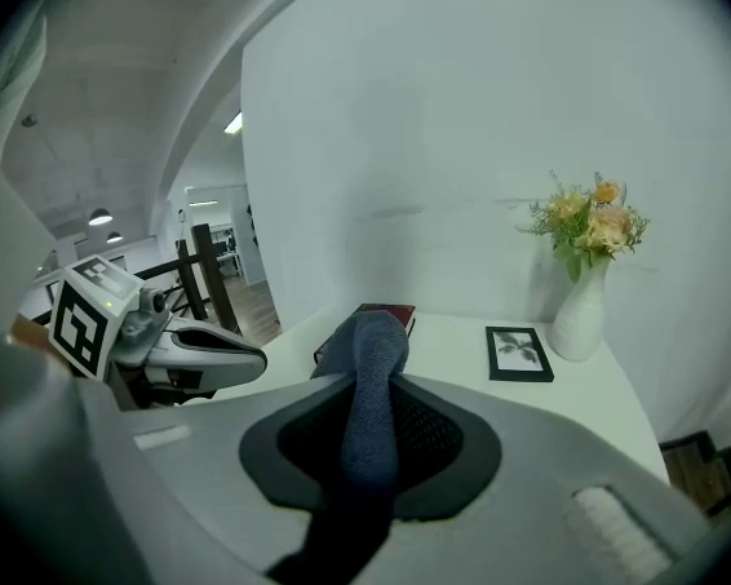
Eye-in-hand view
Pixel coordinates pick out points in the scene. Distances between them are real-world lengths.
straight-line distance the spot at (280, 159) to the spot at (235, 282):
211.6 inches.
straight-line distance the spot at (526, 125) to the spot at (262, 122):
34.8 inches.
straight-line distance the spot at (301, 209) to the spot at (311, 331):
16.1 inches.
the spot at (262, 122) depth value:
22.7 inches.
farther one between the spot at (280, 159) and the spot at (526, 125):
The spot at (280, 159).
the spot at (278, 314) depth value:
37.2 inches.
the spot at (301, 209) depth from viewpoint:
24.7 inches.
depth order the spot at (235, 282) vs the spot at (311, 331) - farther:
The spot at (235, 282).
